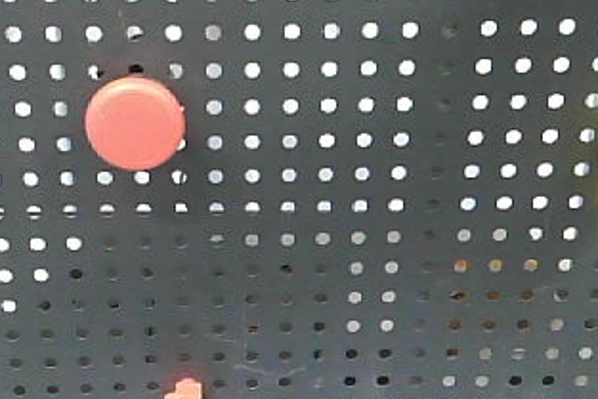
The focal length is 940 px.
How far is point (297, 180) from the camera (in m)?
0.405
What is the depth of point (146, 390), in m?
0.451
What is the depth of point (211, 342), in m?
0.441
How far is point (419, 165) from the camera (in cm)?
40.3
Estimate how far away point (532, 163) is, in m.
0.405
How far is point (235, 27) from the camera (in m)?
0.375
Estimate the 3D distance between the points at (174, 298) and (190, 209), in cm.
4.6
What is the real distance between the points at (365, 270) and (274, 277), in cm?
4.2
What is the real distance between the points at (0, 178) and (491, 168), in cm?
21.0
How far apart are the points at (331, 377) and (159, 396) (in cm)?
8.3
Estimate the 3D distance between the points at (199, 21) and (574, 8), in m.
0.151
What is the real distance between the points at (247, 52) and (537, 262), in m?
0.165
